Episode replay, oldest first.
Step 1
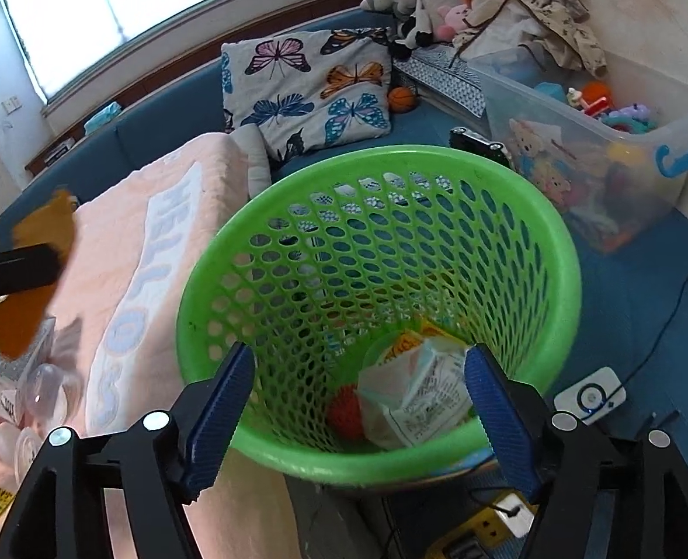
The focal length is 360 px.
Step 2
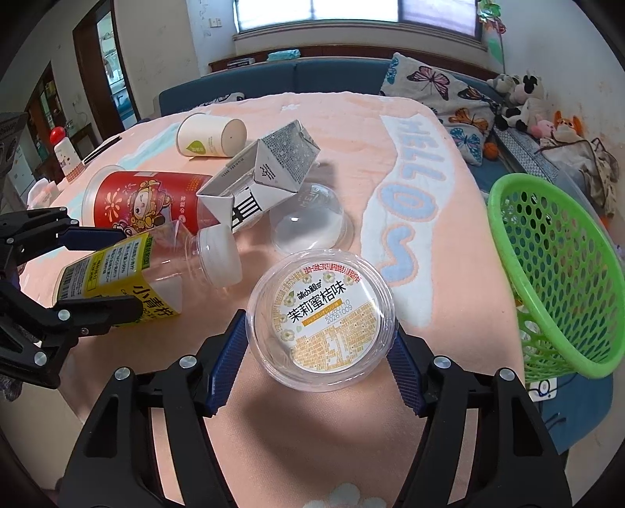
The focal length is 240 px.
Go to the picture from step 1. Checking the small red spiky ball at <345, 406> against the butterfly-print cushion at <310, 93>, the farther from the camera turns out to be the butterfly-print cushion.
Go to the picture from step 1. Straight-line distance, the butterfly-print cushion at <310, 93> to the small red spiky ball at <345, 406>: 0.99 m.
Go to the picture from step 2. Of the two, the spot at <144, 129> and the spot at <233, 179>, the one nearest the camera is the spot at <233, 179>.
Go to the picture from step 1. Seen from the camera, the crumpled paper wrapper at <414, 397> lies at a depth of 0.33 m.
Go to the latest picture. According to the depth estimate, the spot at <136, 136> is 0.50 m from the camera.
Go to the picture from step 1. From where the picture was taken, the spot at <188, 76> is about 1.09 m away.
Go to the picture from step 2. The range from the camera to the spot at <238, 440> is 0.10 m.
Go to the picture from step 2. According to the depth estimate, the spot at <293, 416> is 0.10 m from the camera.
